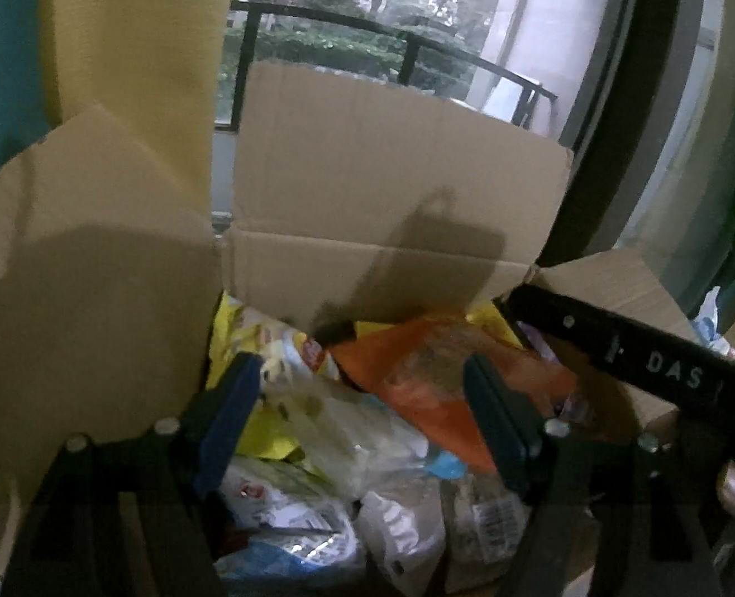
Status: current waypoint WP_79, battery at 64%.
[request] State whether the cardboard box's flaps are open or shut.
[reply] The flaps of the cardboard box are open.
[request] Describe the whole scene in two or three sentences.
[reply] A cardboard box filled with assorted plastic packets, including yellow, orange and whitish ones, sits in front of a window or glass door. Dark gripper parts reach in from the bottom and right of the view. A dark railing and greenery are visible outside.
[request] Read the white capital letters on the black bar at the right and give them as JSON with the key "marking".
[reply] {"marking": "DAS"}
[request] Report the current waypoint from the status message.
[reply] The current waypoint is WP_79.
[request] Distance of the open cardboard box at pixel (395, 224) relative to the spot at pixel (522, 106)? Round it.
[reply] 195 cm
